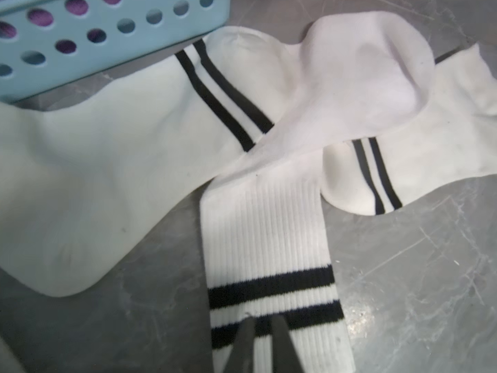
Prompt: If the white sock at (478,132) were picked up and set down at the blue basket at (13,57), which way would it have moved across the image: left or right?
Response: left

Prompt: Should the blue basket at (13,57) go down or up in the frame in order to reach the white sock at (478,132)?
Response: down

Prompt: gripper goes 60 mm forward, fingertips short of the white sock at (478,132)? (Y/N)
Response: Y

